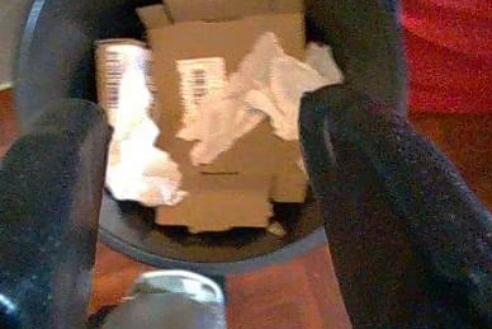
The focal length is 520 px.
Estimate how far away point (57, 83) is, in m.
0.452
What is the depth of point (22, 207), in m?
0.062
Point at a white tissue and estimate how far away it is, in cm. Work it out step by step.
Pixel: (269, 81)
Edges: (210, 162), (317, 45)
Apparent size = sqrt((317 - 210)^2 + (162 - 45)^2) = 159 px
True size ≈ 15.6 cm
Depth = focal length * true size / apparent size = 520 * 15.6 / 159 = 51.0 cm
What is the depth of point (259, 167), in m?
0.494
